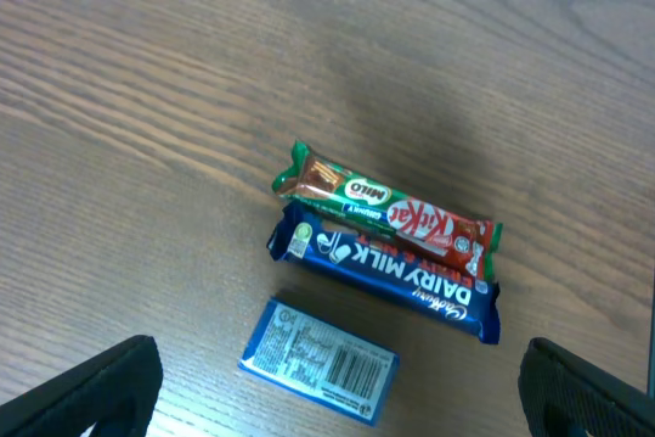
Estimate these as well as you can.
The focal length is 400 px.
**Question:** Would a coin placed midway between the small blue packet at <308, 357> and the KitKat bar at <453, 239> be on the right of the KitKat bar at <453, 239> in the photo?
**Answer:** No

**Question:** If the KitKat bar at <453, 239> slides right in the image, does the sideways gap between it and the small blue packet at <308, 357> get smaller?
**Answer:** No

